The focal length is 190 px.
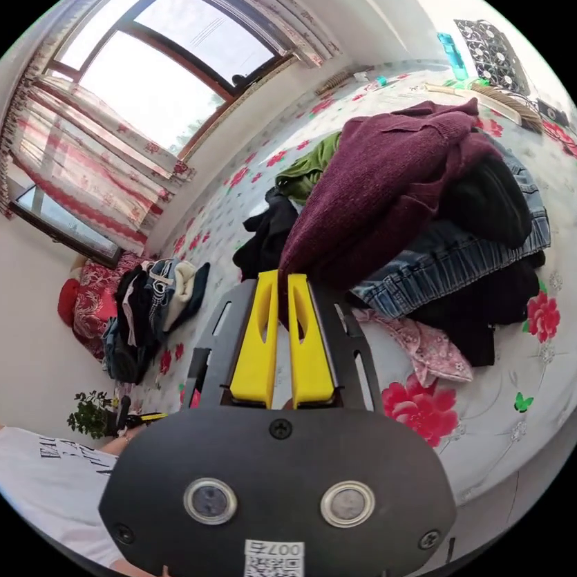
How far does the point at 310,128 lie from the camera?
3.462 ft

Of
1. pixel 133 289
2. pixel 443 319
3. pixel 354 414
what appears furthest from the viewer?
pixel 133 289

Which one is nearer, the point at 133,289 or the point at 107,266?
the point at 133,289

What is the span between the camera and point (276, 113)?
59.60 inches

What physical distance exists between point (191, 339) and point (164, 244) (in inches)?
73.55

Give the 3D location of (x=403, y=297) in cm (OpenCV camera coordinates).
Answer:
(19.9, 1.7, 30.1)

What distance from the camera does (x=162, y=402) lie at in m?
0.823

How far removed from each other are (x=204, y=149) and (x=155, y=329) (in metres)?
1.778

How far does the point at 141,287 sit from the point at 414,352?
1.089m

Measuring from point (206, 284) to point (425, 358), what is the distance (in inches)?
38.90

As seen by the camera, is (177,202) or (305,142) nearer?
(305,142)

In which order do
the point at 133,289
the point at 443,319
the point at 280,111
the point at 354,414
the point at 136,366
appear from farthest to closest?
the point at 280,111 → the point at 136,366 → the point at 133,289 → the point at 443,319 → the point at 354,414

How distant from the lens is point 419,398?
0.945 ft

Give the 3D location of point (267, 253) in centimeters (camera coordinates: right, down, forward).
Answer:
(-5.8, -9.6, 53.2)

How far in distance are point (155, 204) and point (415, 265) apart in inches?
94.90

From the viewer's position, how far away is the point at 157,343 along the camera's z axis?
44.17 inches

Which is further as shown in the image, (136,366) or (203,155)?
(203,155)

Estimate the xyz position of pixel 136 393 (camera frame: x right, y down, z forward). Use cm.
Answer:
(-118.3, 85.8, 111.0)

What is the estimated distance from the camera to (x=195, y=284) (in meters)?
0.993

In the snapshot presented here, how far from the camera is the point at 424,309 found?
0.293 meters

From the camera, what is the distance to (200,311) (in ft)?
2.993

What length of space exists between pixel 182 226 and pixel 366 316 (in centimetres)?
221.9

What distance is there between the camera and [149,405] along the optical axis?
91.1 centimetres
